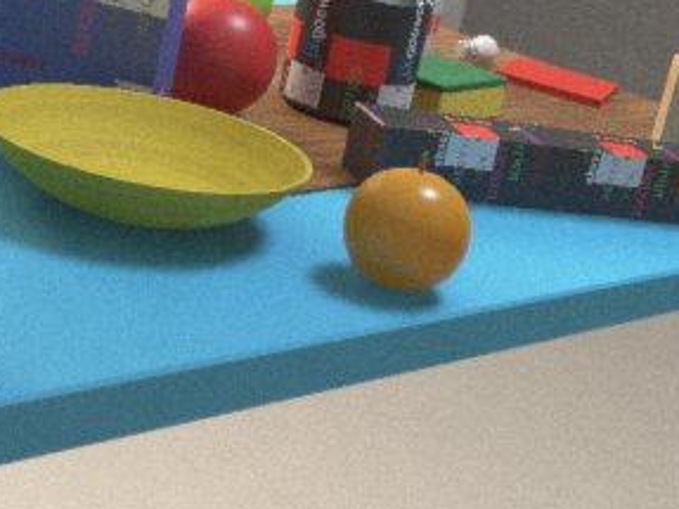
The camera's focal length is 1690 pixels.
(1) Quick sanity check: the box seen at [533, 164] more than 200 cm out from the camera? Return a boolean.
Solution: false
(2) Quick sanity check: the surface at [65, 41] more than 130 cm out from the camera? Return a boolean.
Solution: false
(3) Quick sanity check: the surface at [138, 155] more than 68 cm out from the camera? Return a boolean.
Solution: true
